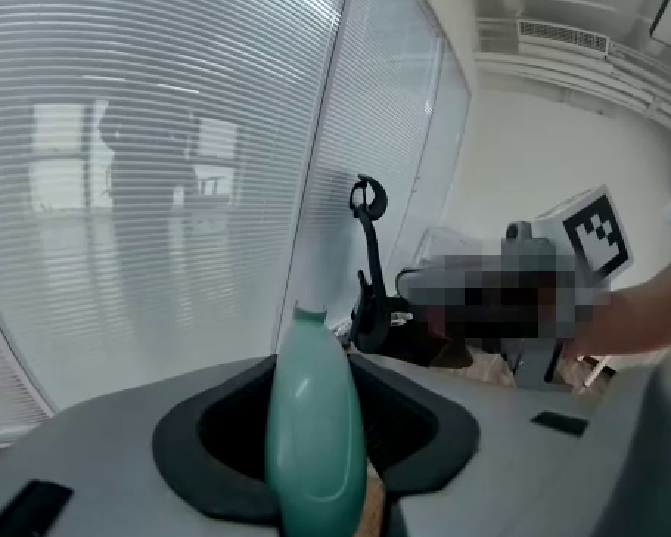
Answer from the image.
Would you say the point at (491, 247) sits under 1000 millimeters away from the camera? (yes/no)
no
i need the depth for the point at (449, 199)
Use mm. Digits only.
2659
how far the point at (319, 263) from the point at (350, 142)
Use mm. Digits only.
627
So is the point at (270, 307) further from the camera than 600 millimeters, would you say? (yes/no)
yes
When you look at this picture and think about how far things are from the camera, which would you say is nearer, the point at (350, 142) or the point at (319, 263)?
point at (350, 142)
